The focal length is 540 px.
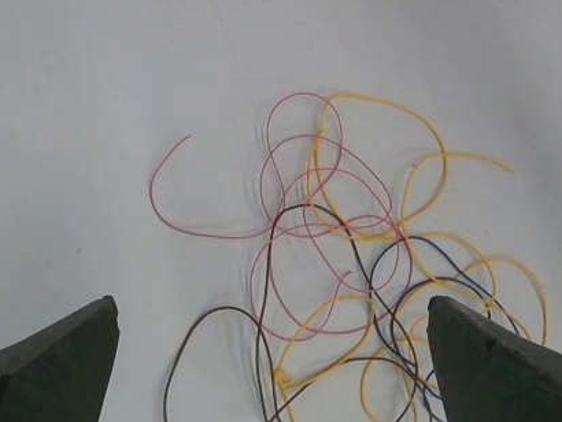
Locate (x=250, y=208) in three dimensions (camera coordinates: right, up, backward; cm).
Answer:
(-2.2, 0.1, -37.8)

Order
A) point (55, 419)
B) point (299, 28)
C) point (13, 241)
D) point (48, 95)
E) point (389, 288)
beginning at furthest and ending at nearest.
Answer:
point (299, 28)
point (389, 288)
point (48, 95)
point (13, 241)
point (55, 419)

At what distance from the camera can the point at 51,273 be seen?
329 mm

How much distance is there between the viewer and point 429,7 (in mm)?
469

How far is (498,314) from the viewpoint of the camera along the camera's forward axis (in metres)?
0.414

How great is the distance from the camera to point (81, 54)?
37.0 cm

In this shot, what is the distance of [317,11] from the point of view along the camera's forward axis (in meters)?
0.435

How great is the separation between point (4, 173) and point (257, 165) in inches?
6.51

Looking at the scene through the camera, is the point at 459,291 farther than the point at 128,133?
Yes

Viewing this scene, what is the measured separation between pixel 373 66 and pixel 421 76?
43 mm

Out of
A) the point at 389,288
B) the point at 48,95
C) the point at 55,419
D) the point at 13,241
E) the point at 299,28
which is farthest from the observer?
the point at 299,28

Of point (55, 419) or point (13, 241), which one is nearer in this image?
point (55, 419)

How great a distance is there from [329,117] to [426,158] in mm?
86

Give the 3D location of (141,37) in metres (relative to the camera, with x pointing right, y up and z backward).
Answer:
(-0.099, 0.123, -0.386)

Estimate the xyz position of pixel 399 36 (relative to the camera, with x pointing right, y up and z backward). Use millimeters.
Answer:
(98, 145, -453)

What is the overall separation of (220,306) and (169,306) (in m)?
0.033

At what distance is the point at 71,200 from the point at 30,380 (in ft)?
0.878

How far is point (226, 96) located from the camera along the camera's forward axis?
1.293 ft

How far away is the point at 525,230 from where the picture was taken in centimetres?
44.2

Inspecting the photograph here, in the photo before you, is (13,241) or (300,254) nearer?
(13,241)

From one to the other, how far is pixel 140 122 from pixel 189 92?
0.043 meters

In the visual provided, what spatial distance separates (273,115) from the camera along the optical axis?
0.401 m

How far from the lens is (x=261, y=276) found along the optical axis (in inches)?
14.49
